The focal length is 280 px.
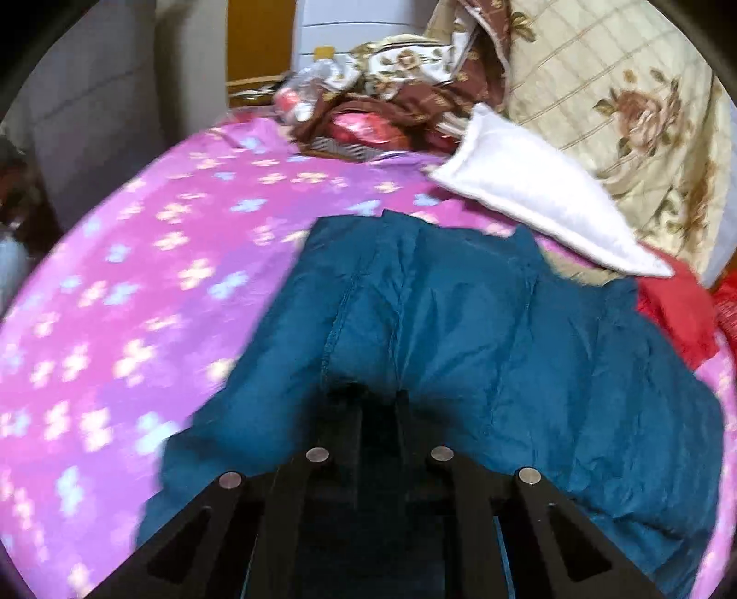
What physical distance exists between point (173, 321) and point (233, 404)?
0.139 m

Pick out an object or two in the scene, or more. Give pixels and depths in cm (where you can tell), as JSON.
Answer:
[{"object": "jacket", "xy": [461, 314], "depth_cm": 15.4}, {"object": "red cloth", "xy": [677, 314]}, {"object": "white pillow", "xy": [530, 203], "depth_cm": 33.6}, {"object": "floral quilt", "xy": [645, 106]}]

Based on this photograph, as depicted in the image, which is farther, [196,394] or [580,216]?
[580,216]

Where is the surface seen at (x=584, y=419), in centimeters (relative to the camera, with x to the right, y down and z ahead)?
(11.8, 5.1, 11.8)

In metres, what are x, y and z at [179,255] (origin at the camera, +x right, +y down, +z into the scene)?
(-0.220, -0.082, 0.266)

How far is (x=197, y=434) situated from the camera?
5.01 inches

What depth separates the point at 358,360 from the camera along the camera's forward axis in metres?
0.141

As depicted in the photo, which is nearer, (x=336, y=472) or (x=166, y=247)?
(x=336, y=472)

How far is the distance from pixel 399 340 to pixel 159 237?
1.119 feet

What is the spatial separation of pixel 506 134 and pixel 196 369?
605 mm

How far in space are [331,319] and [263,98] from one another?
743 mm

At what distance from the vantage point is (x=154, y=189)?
1.083 feet

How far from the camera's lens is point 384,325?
0.152 metres

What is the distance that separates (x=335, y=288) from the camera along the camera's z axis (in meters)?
0.175

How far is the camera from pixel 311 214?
0.323 metres

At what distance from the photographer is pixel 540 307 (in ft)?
0.557

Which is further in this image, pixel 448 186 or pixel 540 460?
pixel 448 186

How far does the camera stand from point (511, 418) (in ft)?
0.407
